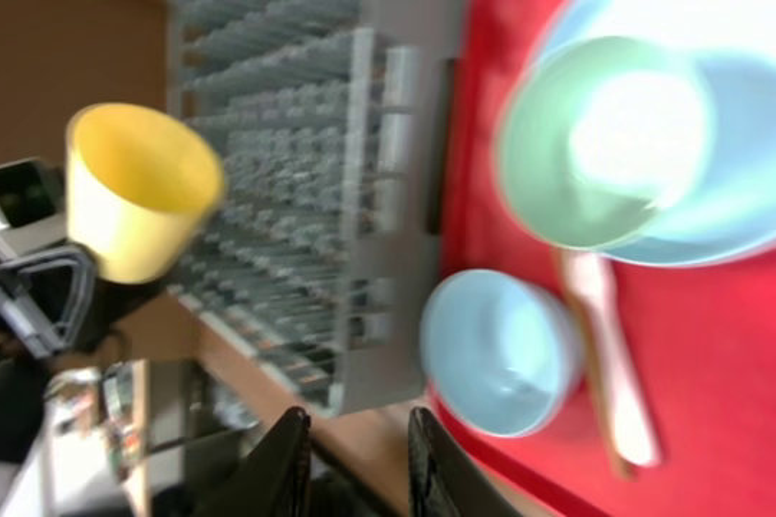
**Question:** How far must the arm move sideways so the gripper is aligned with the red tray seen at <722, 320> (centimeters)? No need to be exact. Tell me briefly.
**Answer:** Close to 20cm right.

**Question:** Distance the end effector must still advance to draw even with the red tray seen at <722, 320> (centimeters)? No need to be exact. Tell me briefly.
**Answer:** About 15cm.

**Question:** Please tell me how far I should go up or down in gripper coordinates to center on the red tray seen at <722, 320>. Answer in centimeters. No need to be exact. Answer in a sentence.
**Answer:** Move 7cm down.

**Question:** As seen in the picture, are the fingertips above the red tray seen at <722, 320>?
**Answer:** No.

